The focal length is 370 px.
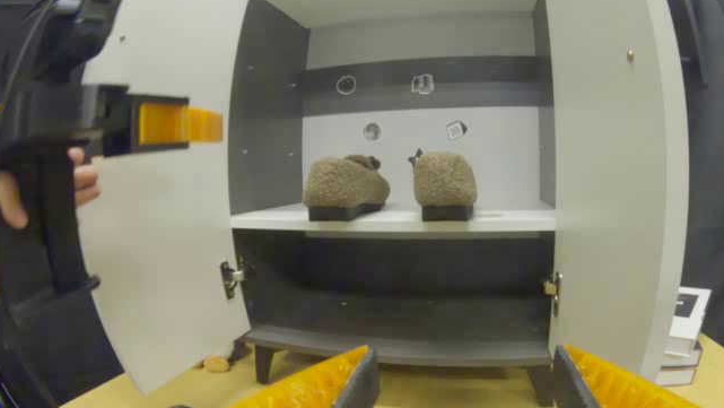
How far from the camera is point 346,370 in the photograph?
13.1 centimetres

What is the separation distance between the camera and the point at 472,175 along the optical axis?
39.9 cm

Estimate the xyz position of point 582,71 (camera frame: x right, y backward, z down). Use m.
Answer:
(0.186, -0.256, -0.137)

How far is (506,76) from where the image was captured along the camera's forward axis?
24.40 inches

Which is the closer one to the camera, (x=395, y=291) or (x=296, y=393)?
(x=296, y=393)

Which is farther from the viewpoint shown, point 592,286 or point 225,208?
point 225,208

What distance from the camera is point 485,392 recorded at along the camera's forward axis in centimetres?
45.6

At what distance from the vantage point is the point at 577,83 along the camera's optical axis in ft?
0.889

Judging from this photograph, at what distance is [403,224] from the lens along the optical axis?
0.429 m

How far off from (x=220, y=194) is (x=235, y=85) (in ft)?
0.648

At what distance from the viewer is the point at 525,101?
0.612 m

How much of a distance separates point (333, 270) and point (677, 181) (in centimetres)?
67.3

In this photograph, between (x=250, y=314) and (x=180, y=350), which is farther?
(x=250, y=314)

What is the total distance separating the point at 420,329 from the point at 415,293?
0.158m

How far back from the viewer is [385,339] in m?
0.464

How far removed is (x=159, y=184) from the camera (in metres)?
0.394

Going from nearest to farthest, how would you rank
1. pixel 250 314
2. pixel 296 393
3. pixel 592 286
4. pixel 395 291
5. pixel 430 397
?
pixel 296 393
pixel 592 286
pixel 430 397
pixel 250 314
pixel 395 291

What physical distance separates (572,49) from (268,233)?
0.554 meters

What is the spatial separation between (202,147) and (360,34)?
1.504 ft

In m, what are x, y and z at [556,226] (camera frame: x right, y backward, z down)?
(0.220, -0.369, 0.030)

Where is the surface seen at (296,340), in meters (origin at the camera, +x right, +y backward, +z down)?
(-0.104, -0.477, 0.214)

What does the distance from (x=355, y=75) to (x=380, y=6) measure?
175mm

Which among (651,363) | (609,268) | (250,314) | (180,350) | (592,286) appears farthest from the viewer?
(250,314)
